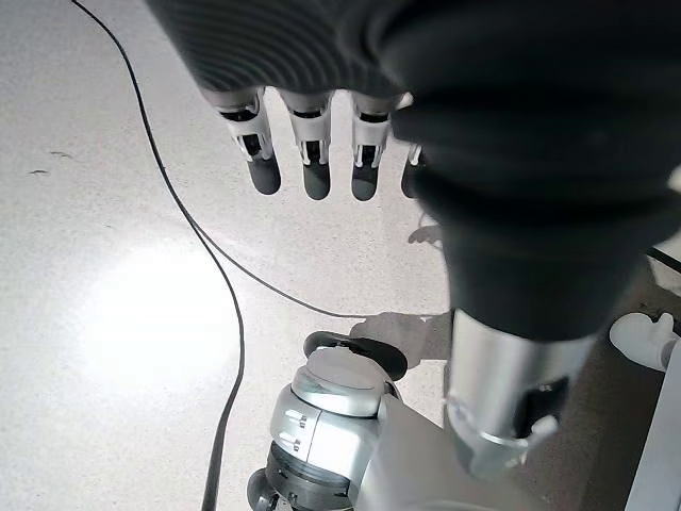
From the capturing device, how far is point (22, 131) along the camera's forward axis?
1.976ft

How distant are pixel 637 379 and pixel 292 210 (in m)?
0.787

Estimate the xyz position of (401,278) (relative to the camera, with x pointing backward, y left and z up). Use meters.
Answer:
(-0.654, -0.133, 0.004)

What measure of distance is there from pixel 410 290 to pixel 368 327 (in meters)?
0.113

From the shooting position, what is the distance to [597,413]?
668mm

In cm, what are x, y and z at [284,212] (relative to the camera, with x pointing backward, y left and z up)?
(-64.0, 10.0, 13.3)

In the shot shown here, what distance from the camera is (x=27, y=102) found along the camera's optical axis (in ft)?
1.996

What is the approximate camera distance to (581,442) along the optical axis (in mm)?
658

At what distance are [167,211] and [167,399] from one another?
0.338 metres

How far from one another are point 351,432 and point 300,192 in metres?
0.500

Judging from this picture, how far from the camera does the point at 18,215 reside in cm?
58.7

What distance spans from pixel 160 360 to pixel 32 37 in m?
0.659

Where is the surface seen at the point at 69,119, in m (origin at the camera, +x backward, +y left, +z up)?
(-0.612, 0.491, 0.295)

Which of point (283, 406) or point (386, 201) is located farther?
point (386, 201)

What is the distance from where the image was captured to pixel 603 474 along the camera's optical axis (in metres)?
0.655

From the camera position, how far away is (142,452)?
1.842 ft

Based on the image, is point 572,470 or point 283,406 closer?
point 283,406

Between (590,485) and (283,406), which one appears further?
(590,485)

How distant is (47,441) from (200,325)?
310 mm

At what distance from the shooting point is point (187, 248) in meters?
0.604

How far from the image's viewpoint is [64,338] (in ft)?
1.875
